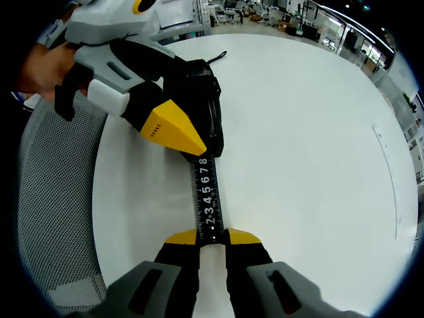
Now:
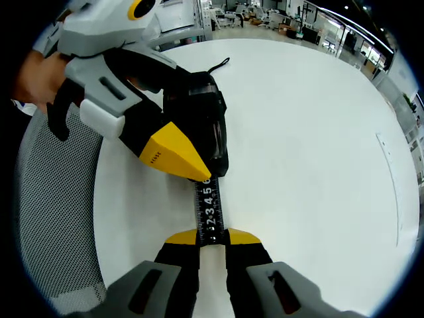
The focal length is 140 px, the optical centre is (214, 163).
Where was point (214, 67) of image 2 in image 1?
[212, 60]
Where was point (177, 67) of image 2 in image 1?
[175, 56]
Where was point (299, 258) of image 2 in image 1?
[296, 245]
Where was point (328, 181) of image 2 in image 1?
[324, 169]
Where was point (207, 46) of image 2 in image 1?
[205, 40]
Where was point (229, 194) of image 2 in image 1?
[226, 178]
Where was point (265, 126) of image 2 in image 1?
[261, 114]
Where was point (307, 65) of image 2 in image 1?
[304, 59]
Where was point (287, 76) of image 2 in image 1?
[283, 69]
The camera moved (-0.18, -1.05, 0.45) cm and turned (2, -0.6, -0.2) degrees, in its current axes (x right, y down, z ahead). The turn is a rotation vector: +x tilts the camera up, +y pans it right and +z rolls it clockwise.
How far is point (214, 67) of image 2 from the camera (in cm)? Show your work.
Match in image 1: (212, 60)
Lens distortion: too large to triangulate
Estimated depth: about 23.0 cm
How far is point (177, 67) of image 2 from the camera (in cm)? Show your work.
Match in image 1: (175, 56)
Lens distortion: too large to triangulate
Estimated depth: about 12.1 cm
